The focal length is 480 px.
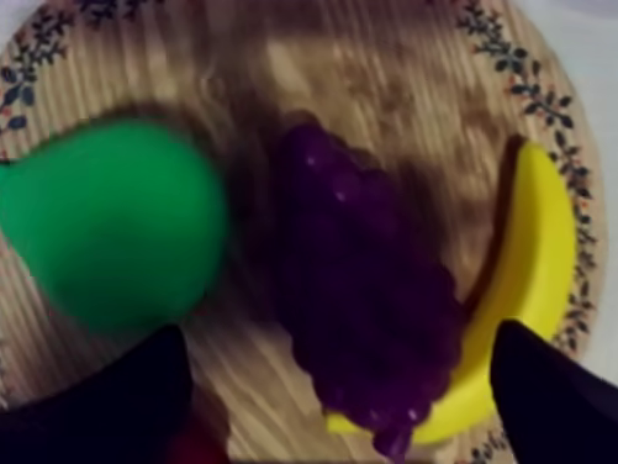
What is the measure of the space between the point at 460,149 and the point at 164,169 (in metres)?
0.122

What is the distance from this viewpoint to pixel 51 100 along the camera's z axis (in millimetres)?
153

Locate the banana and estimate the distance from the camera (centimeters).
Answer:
[534,284], 17.5 centimeters

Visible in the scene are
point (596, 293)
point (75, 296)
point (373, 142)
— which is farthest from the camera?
point (596, 293)

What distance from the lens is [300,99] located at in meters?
0.177

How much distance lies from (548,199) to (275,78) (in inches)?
4.61

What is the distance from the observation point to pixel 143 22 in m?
0.156

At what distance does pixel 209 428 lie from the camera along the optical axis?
0.185m

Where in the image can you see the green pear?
(116, 241)

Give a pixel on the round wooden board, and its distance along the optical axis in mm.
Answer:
(338, 75), 178 mm

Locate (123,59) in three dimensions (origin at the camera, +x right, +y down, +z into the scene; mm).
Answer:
(-68, -62, 157)

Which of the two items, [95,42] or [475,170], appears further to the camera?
[475,170]

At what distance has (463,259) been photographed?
20.4 centimetres

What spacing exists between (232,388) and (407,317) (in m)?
0.083

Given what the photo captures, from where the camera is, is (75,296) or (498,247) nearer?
(75,296)

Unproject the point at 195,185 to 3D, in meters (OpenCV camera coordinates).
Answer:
(-0.035, -0.014, 0.144)

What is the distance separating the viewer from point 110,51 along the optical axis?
0.509 ft

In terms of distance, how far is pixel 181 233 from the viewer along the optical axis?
141 mm

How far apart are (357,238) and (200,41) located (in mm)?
92

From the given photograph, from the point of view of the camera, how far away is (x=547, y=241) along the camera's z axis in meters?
0.173
